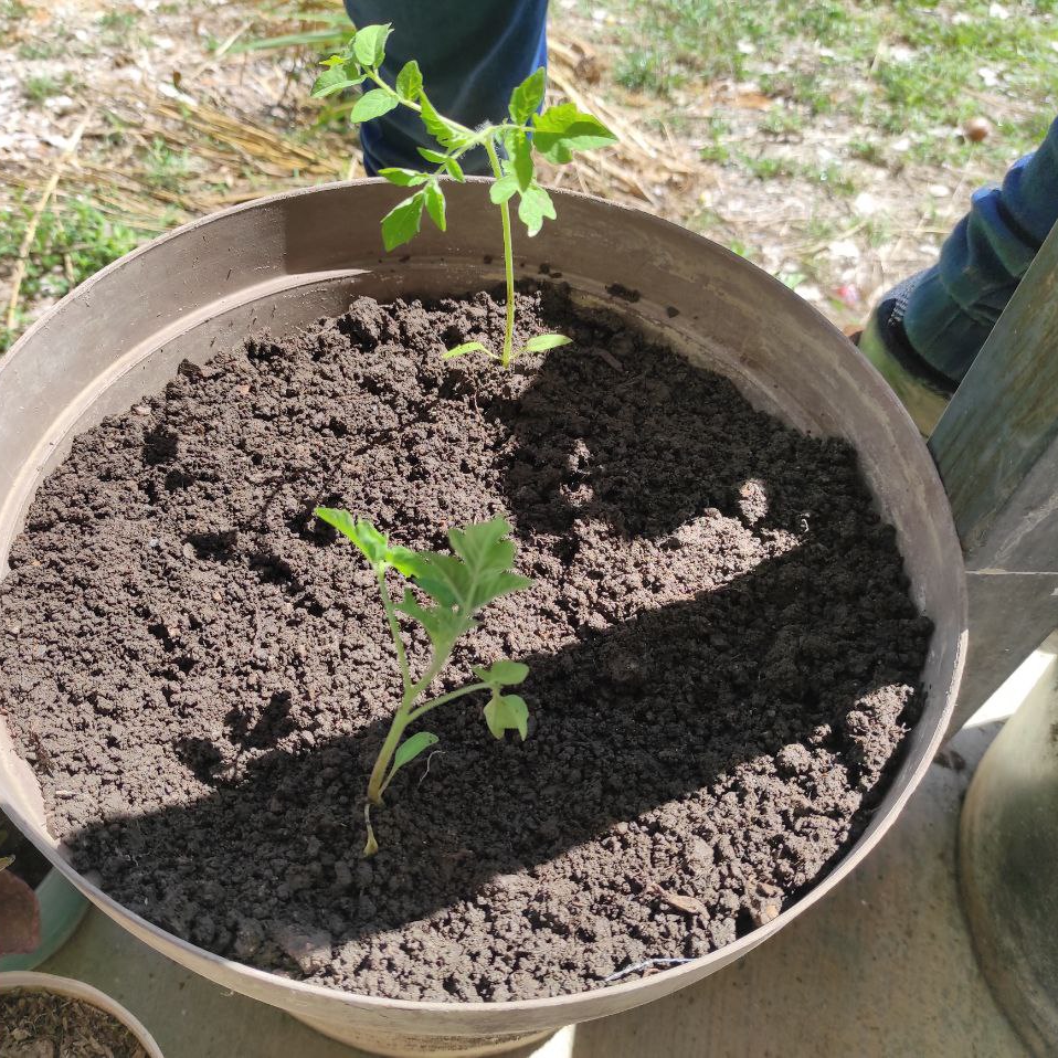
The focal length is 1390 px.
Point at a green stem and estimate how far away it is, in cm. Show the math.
Position in the image: (504, 256)
Endpoints: (495, 143), (509, 363)
Apparent size = sqrt((509 - 495)**2 + (363 - 143)**2) = 220 px
Real size ~ 10.2 cm
Distance = focal length * real size / apparent size = 1390 * 10.2 / 220 = 64.4 cm
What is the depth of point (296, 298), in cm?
68.3
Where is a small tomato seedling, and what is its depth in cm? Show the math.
Position in the image: (443, 631)
Endpoints: (372, 855), (452, 529)
Apparent size = sqrt((452 - 372)**2 + (855 - 529)**2) = 336 px
Real size ~ 11.7 cm
Distance = focal length * real size / apparent size = 1390 * 11.7 / 336 = 48.4 cm
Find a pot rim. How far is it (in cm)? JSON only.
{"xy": [519, 1004], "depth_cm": 45.5}
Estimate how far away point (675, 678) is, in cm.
59.2
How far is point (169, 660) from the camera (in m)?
0.60
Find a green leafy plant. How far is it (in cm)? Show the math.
Position in the image: (458, 141)
Endpoints: (351, 43), (569, 340)
Apparent size = sqrt((569 - 351)**2 + (340 - 43)**2) = 368 px
Real size ~ 15.3 cm
Distance = focal length * real size / apparent size = 1390 * 15.3 / 368 = 57.8 cm
